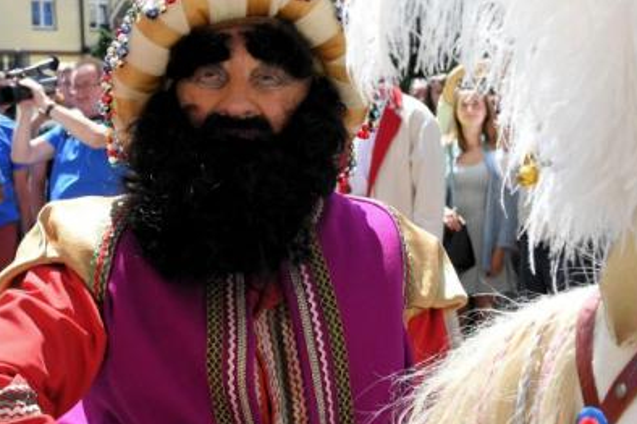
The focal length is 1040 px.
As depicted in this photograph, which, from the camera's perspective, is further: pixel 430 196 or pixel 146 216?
pixel 430 196

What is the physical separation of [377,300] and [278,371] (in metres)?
0.24

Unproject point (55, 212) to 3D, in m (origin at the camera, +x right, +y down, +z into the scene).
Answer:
(-0.47, 0.00, 1.89)

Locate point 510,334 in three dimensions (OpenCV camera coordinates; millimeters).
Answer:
(242, 154, 1305)

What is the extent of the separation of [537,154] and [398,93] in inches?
124

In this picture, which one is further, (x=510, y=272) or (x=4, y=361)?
(x=510, y=272)

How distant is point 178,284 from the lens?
184 cm

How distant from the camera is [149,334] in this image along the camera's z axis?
180cm

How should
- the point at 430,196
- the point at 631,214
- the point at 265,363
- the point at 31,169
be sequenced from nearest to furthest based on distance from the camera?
the point at 631,214 < the point at 265,363 < the point at 430,196 < the point at 31,169

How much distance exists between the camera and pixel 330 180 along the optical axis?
2.07m

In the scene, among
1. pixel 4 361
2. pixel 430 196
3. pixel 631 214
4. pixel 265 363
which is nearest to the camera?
pixel 631 214

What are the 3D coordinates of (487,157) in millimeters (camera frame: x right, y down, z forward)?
(901, -288, 5552)

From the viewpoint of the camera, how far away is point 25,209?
5879mm

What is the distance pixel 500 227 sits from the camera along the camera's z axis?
518 cm

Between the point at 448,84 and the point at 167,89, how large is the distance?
2.49 metres

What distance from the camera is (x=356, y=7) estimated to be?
49.2 inches

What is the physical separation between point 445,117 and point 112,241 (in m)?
4.31

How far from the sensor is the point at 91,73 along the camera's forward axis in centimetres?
581

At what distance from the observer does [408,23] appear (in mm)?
1236

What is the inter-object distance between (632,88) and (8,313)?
41.7 inches

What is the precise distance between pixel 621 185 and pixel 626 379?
23cm

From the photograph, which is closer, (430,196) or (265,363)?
(265,363)

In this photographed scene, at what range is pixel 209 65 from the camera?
1.98 m
